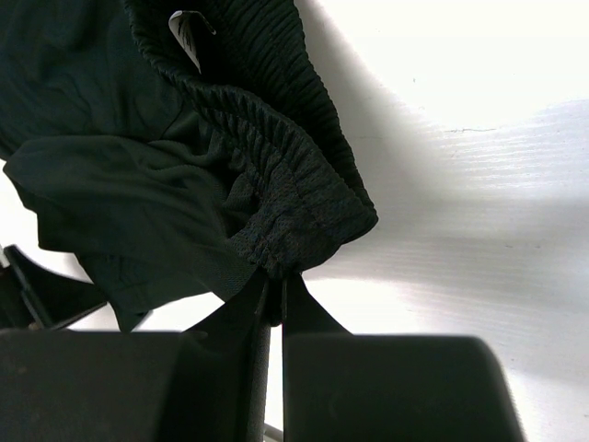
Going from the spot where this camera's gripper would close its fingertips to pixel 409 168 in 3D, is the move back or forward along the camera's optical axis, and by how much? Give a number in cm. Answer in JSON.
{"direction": "forward", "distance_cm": 3.1}

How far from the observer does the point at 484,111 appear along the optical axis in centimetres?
15.2

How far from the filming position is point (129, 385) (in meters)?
0.030

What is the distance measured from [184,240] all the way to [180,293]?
8.1cm

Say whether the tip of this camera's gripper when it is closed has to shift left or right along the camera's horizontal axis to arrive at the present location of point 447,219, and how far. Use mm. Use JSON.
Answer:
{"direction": "right", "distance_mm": 83}

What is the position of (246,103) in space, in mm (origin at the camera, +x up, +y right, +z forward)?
(54, -21, 159)

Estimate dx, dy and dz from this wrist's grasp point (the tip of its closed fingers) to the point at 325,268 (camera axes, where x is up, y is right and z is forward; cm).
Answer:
(-1.1, 2.7, 9.2)

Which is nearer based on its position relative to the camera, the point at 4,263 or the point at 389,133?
the point at 389,133

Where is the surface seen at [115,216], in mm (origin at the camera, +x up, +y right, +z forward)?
(9, -157, 313)

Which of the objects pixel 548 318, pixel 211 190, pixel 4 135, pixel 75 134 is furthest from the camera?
pixel 4 135

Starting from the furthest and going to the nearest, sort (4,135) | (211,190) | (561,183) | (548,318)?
1. (4,135)
2. (211,190)
3. (548,318)
4. (561,183)

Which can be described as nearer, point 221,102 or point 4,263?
point 221,102

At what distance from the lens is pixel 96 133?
0.283 metres

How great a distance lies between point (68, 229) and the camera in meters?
0.372

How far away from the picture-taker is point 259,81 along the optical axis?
0.587 feet

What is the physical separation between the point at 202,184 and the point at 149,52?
0.261ft

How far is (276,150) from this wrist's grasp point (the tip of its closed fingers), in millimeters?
51

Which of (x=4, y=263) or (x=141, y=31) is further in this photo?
(x=4, y=263)

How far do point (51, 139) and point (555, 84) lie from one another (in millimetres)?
350

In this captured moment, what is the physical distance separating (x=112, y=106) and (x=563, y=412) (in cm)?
34.2

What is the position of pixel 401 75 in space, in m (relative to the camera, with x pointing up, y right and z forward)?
(0.069, 0.049, 0.164)

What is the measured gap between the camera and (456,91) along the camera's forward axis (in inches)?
6.08

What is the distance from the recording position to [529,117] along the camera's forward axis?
5.66 inches

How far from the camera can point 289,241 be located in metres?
0.144

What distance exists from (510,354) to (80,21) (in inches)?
13.30

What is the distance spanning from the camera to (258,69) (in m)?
0.177
